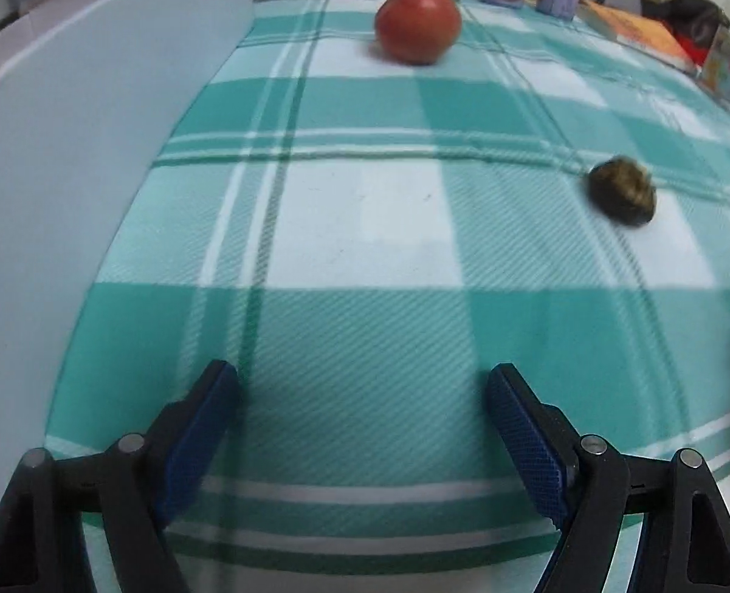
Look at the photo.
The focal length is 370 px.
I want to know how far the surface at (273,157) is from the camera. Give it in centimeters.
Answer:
~17.9 centimeters.
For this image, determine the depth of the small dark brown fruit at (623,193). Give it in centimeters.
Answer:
~15.1 centimeters.
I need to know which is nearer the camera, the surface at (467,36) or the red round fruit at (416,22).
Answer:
The red round fruit at (416,22).
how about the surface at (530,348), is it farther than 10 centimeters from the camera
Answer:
Yes.
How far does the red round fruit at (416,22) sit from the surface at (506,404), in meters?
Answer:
~0.242 meters.
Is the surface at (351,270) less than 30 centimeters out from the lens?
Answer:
Yes.
